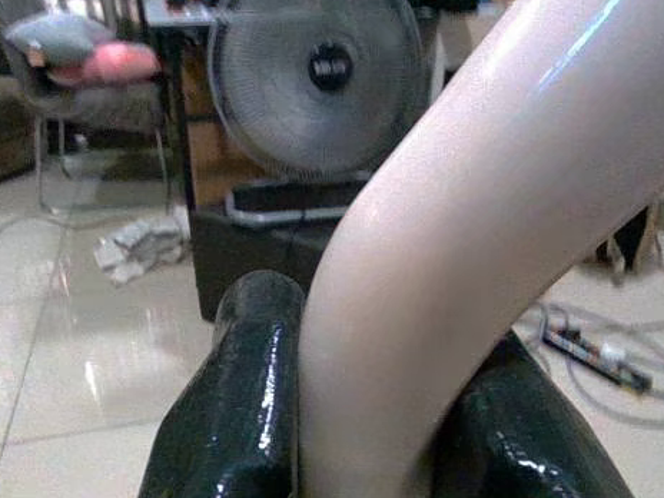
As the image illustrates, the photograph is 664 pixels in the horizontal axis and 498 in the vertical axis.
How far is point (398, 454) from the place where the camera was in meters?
0.069

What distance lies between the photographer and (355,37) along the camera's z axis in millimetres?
1083

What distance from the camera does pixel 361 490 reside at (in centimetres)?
7.1

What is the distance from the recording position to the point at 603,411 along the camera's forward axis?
3.638ft

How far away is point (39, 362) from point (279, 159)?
2.214 feet

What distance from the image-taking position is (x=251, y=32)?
103.4 cm

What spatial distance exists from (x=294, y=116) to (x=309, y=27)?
0.518ft

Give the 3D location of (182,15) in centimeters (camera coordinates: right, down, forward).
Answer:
(-32.2, -50.3, 125.3)

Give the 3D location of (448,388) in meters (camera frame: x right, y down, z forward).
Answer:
(0.013, 0.015, 0.063)

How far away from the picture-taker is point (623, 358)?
122.2 cm

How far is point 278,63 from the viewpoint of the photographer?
3.470 ft

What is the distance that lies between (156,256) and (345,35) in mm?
816

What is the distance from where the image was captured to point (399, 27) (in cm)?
111.9

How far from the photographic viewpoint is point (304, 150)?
1.121 meters

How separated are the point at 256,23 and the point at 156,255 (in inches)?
29.93

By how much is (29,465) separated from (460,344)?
3.701ft

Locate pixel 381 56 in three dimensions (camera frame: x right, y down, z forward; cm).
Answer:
(9.2, -36.2, 110.9)
